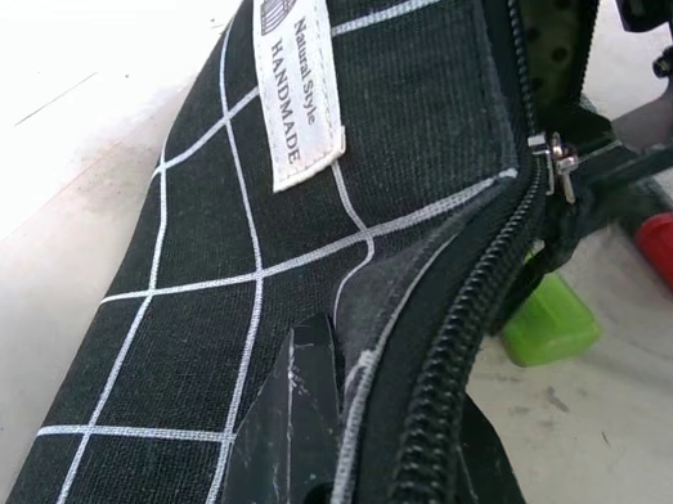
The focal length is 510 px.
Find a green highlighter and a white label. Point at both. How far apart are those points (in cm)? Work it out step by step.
Green highlighter: pixel (553, 327), depth ≈ 14.8 cm
White label: pixel (291, 22), depth ≈ 11.3 cm
Difference across the image ≈ 10.4 cm
Depth difference = 14.8 - 11.3 = 3.5 cm
Total distance = √(difference across the image² + depth difference²) = √(10.4² + 3.5²) = 11.0 cm
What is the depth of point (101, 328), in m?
0.137
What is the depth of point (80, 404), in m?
0.119
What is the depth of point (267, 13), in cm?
12.1
